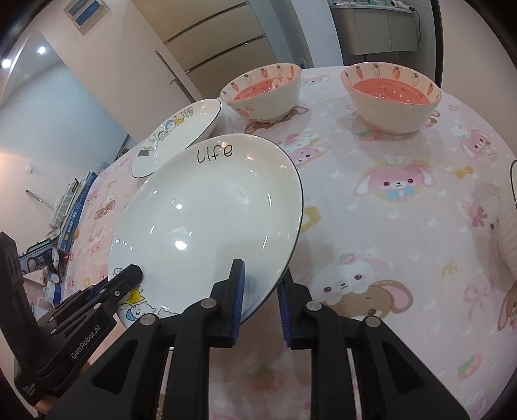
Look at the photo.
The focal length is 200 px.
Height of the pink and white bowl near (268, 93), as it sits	5.9 cm
